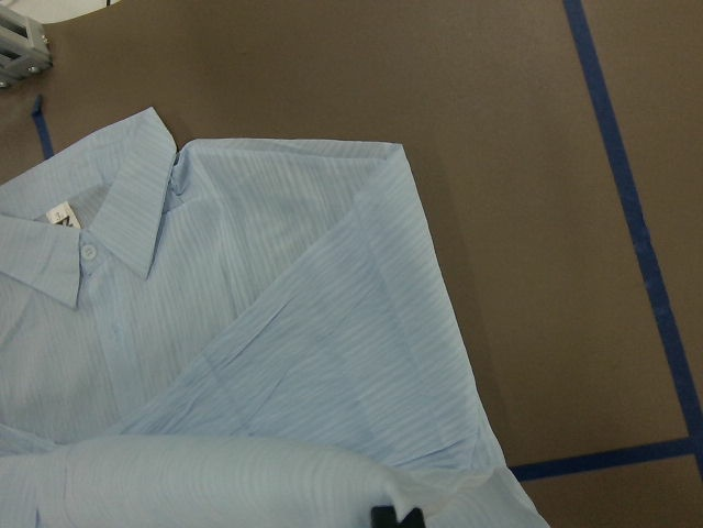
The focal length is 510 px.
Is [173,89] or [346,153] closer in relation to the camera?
[346,153]

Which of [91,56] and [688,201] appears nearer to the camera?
[688,201]

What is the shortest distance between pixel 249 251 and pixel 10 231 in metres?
0.217

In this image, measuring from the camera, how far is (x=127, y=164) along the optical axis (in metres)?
0.385

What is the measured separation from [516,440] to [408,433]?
6.7cm

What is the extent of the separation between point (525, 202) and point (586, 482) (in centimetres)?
17.2

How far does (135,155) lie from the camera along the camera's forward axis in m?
0.383

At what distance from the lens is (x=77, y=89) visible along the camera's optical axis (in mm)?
403

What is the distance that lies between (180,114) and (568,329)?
1.011 feet

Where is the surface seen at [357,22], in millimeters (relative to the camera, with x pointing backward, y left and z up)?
(-344, -3, 162)

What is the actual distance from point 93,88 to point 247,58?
0.133 m

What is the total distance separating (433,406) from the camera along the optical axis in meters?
0.318

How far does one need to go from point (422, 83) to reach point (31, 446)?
0.413 m

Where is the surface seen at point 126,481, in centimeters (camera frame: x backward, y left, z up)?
(-23.1, 10.3, -10.0)

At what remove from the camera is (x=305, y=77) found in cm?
35.4

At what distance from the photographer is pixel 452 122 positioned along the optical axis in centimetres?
32.7

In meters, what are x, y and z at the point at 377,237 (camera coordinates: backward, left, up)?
(-0.323, -0.016, 0.016)

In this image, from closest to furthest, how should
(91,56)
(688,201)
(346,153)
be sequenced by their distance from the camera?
(688,201) < (346,153) < (91,56)

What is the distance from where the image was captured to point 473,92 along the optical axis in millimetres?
324

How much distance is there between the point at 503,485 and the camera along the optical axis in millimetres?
289

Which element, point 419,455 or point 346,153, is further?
point 346,153

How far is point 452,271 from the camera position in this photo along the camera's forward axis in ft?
1.073

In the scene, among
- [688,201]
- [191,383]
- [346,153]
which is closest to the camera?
[688,201]
